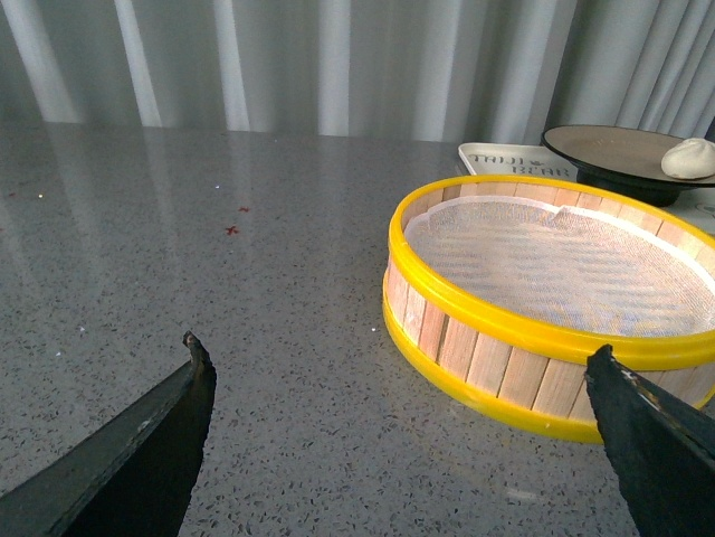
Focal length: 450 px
Please report the distance between the lens and the spot at x=158, y=144. (Unit: cm) ~65.7 cm.
is the spot at x=514, y=358 closer than 30 cm to the camera Yes.
Compute the depth of the spot at x=564, y=433 in camera coordinates. (Unit: cm) ~22.7 cm.
how far is the spot at x=158, y=144 from the spot at x=21, y=262 in real life
(Unit: cm) ~34.7 cm.
What's the z-distance of the spot at x=483, y=118 from the camera (cm)? ~70.9 cm.
From where the camera is, is the spot at x=38, y=445 the more distant one compared to the spot at x=267, y=215? No.
